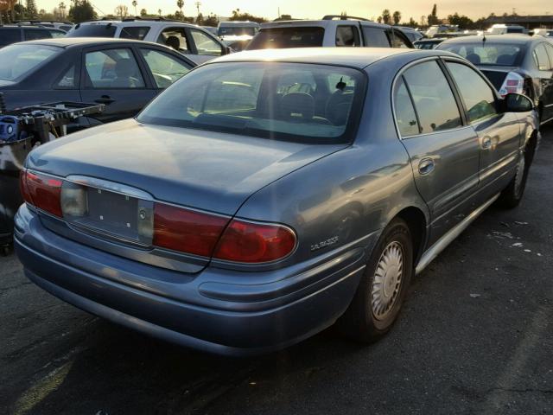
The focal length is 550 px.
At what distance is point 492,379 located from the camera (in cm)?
279

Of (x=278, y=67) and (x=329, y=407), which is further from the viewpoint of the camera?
(x=278, y=67)

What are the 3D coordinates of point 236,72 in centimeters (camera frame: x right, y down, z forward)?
(-26, -88, 358)

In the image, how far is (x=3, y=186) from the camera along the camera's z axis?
13.6 feet

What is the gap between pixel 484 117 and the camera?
14.0ft

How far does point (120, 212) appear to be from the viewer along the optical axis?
245 cm

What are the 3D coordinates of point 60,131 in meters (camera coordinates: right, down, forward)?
(-1.86, -0.65, 4.74)

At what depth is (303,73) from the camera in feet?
10.9

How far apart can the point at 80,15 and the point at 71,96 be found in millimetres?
40203

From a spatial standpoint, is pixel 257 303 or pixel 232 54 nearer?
pixel 257 303

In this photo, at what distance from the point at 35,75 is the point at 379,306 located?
4.25 metres

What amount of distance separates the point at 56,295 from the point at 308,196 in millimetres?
1385

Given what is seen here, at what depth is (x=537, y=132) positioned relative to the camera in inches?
227

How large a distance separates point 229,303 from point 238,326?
4.0 inches

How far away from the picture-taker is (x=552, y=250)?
4.57 metres

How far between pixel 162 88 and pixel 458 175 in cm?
400

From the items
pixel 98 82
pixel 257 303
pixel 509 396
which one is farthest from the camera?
pixel 98 82

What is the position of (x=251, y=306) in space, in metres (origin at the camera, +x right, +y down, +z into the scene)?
(-0.10, 0.40, 2.21)

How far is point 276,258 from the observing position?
7.34 ft

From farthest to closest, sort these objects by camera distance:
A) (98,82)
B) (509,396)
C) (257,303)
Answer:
(98,82) > (509,396) > (257,303)

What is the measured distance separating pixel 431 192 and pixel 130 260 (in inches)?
71.1

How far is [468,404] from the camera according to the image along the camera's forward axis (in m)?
2.61

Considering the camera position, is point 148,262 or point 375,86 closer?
point 148,262
